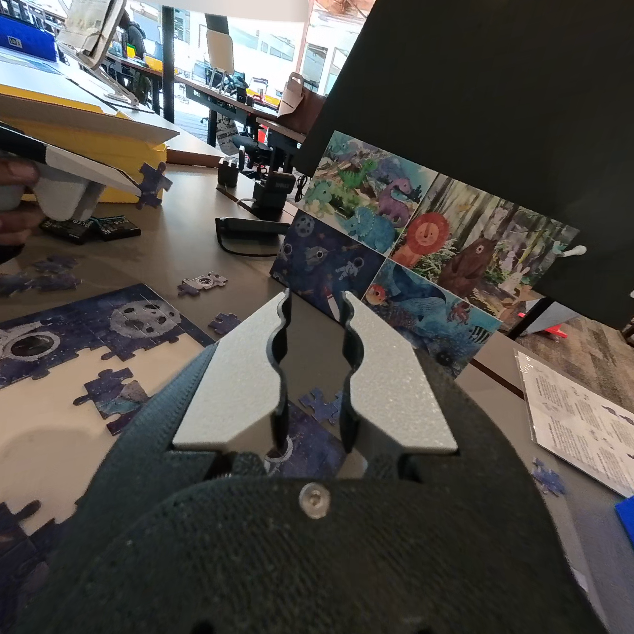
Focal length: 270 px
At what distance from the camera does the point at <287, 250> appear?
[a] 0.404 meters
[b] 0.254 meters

a

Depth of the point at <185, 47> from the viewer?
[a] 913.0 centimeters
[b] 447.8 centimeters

b

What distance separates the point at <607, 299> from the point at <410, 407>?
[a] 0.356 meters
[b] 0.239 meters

a

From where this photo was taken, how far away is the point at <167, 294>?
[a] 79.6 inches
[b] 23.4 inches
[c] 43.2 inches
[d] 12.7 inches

d

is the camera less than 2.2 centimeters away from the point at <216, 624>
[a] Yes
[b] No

b

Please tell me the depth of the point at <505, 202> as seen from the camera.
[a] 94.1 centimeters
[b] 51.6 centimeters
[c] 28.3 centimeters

c

